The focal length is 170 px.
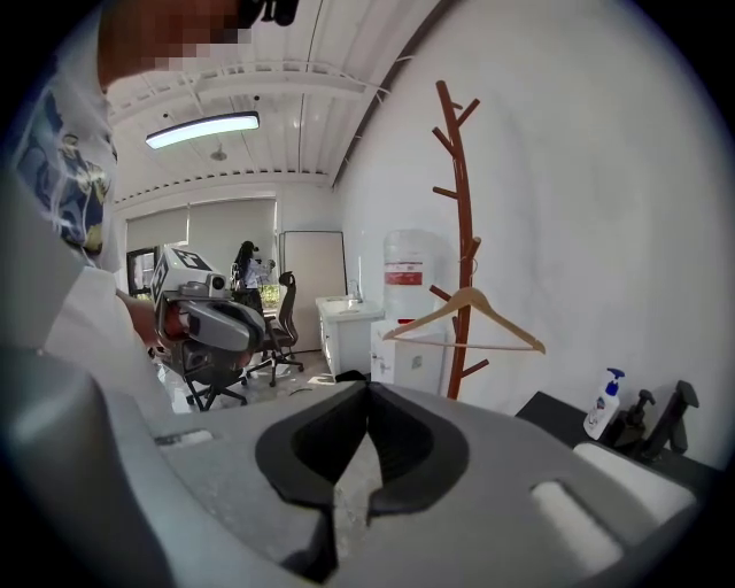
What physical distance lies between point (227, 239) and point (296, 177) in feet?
5.469

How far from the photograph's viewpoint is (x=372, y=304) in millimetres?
1663

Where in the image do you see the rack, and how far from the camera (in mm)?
(462, 230), 385 mm

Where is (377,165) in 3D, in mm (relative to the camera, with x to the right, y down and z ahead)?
(81, -1162, 1357)

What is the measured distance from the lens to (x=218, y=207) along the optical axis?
7.900ft

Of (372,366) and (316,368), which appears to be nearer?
(372,366)

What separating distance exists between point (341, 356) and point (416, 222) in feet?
3.825

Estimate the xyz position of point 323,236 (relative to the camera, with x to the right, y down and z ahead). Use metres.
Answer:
(-0.704, -0.916, 2.589)

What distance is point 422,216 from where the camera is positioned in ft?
2.966

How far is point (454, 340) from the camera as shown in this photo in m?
0.752

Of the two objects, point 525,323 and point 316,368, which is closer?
point 525,323

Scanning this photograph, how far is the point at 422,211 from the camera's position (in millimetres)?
901

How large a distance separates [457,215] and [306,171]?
10.320 feet

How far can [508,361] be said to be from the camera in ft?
1.623

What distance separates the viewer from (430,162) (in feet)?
2.528

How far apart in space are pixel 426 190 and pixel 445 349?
847 millimetres

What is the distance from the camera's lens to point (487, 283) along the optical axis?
0.574 m

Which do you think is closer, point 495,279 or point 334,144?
point 495,279
